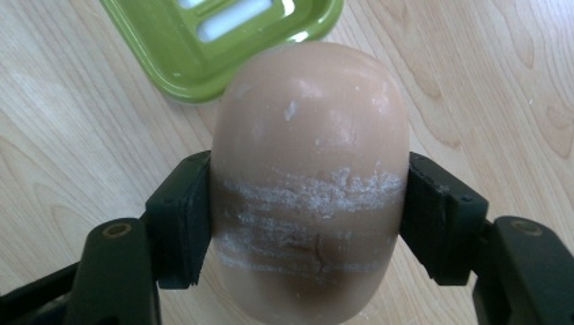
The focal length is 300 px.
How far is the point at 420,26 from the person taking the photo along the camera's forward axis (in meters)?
0.160

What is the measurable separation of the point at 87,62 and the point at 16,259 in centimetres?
12.3

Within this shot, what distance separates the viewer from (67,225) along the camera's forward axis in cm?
17.0

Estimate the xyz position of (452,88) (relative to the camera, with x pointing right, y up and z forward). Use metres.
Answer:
(0.095, 0.042, 0.168)

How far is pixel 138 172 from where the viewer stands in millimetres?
166

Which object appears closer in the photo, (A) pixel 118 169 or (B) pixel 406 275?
(A) pixel 118 169

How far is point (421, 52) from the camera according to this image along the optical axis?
0.535 feet

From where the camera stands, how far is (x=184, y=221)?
0.065 meters

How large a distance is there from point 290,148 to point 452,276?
0.052 m

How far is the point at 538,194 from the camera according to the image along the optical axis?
0.185 metres

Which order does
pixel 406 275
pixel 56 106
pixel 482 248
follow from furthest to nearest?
pixel 406 275
pixel 56 106
pixel 482 248

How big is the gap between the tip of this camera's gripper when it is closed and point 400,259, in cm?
11.5

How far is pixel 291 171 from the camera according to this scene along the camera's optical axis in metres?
0.070

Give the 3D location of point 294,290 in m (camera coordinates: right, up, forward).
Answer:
(0.002, -0.034, 0.078)

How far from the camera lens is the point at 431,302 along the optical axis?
0.647 ft

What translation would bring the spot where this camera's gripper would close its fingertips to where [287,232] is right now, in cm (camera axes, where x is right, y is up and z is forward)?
(-0.9, -1.1, -3.9)

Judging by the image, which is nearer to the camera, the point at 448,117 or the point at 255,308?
the point at 255,308

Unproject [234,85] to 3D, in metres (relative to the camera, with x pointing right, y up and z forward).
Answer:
(-0.013, 0.019, 0.075)

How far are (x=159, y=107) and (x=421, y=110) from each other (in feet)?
0.483

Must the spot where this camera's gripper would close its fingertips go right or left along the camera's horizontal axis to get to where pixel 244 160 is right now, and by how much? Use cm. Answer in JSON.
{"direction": "left", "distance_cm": 1.9}

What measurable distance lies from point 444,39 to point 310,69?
13.2 centimetres

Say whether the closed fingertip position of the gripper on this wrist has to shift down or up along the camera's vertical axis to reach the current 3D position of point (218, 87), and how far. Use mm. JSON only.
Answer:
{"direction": "up", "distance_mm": 38}

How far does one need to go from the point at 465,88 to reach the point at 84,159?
21.8cm

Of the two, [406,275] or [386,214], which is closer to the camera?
[386,214]

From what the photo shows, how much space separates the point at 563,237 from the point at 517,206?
0.042 m

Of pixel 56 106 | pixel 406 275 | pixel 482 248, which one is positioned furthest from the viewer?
pixel 406 275

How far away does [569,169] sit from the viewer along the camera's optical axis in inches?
7.19
